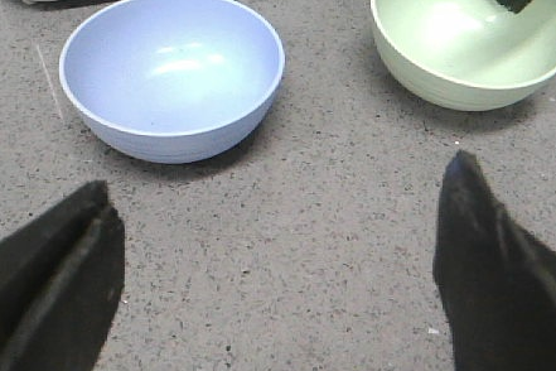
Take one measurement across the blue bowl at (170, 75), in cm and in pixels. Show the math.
True size ≈ 12.8 cm
Edge pixels: (59, 76), (280, 76)
Size in pixels = 280 - 59 = 221 px
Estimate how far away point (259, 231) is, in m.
0.36
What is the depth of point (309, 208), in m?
0.37
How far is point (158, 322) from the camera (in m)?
0.32
